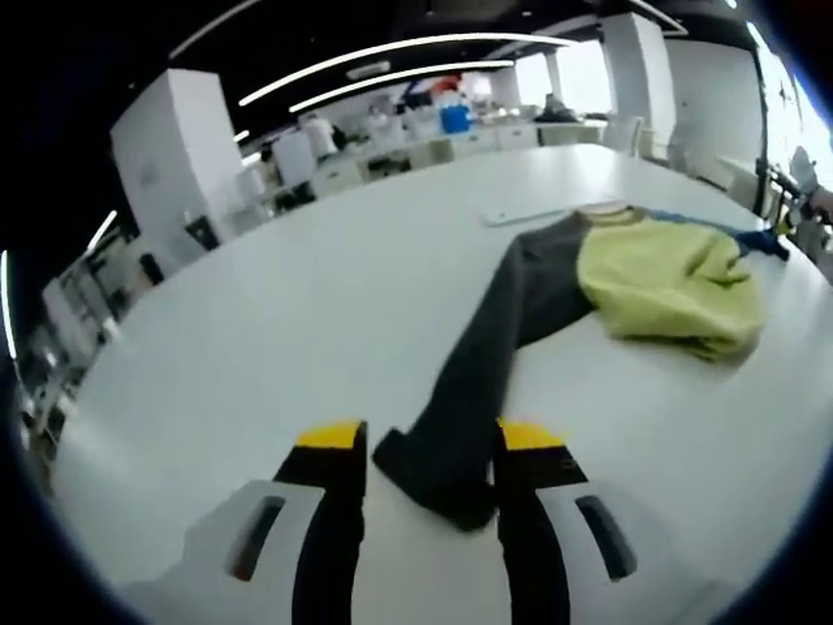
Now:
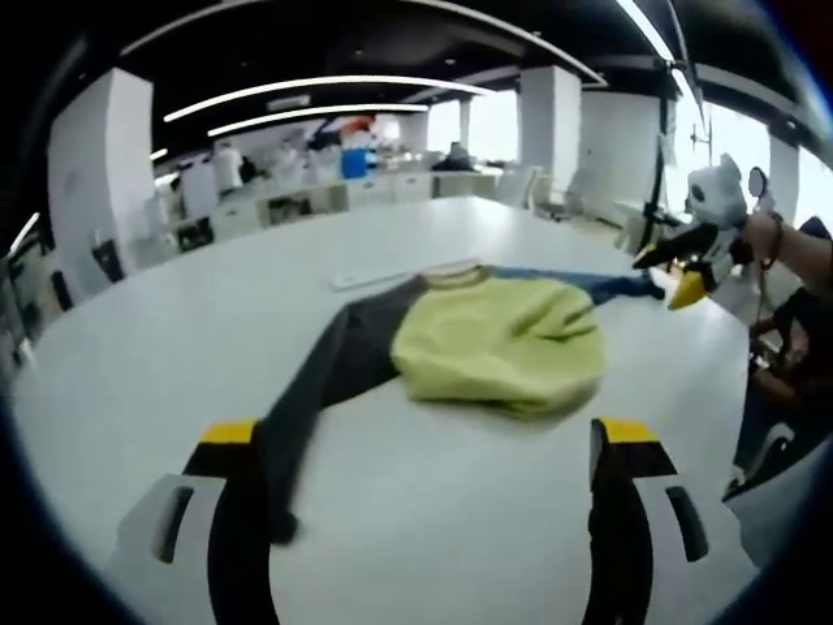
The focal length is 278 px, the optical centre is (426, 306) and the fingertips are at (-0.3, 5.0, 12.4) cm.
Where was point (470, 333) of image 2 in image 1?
[651, 269]
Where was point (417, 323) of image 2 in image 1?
[595, 257]
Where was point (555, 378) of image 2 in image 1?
[736, 319]
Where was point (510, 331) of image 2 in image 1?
[685, 269]
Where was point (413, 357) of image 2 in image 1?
[612, 288]
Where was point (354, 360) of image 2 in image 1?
[539, 295]
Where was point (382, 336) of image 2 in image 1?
[560, 270]
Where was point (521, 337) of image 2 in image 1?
[692, 278]
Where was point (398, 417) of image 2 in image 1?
[602, 355]
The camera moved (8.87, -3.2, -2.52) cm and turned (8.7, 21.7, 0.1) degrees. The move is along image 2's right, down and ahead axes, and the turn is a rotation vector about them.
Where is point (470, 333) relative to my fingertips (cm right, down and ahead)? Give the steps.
Same point in image 1: (651, 269)
Lens distortion: too large to triangulate
Depth by eye: about 33.2 cm
Right of the camera = (x - centre x) * depth / focal length = (470 - 426) * 33.2 / 278 = 5.3 cm
Down from the camera = (y - centre y) * depth / focal length = (333 - 306) * 33.2 / 278 = 3.2 cm
Offset = (right, down, depth) - fingertips = (5.3, 3.2, 33.2) - (-0.3, 5.0, 12.4) = (5.6, -1.8, 20.8) cm
If I closed now, would that point be between the fingertips? no
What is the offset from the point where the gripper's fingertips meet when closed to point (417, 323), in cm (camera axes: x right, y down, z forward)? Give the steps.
Same point in image 1: (595, 257)
Lens distortion: too large to triangulate
Depth by eye: about 34.9 cm
Right of the camera = (x - centre x) * depth / focal length = (417 - 426) * 34.9 / 278 = -1.1 cm
Down from the camera = (y - centre y) * depth / focal length = (323 - 306) * 34.9 / 278 = 2.1 cm
Offset = (right, down, depth) - fingertips = (-1.1, 2.1, 34.9) - (-0.3, 5.0, 12.4) = (-0.8, -2.9, 22.5) cm
If I closed now, would that point be between the fingertips? no
